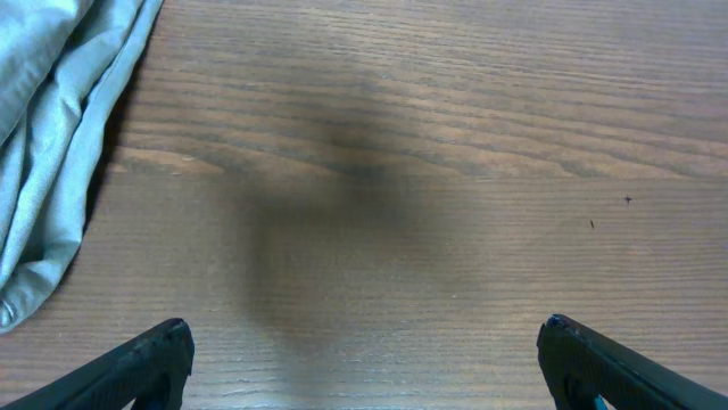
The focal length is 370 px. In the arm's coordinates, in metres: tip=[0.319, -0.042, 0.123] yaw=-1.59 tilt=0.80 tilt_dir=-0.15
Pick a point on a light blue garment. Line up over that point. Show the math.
Light blue garment: pixel (72, 40)
Where the gripper would land: (336, 334)
Error right in the image ≈ -0.168 m
Error up in the image ≈ 0.166 m
Image right, in the arm's axes = (cos(yaw), sin(yaw)) = (cos(-1.59), sin(-1.59)) = (-0.019, -1.000)
Image up, in the arm's axes = (-sin(yaw), cos(yaw)) = (1.000, -0.019)
Move = error right × image right + error up × image up = -0.168 × (-0.019, -1.000) + 0.166 × (1.000, -0.019) = (0.169, 0.165) m
Target = tip + move = (0.319, -0.042) + (0.169, 0.165) = (0.488, 0.123) m
Distance to move = √(0.169² + 0.165²) = 0.236 m
Lined up before the move (within 0.02 m)? 0.236 ≥ 0.02, so no
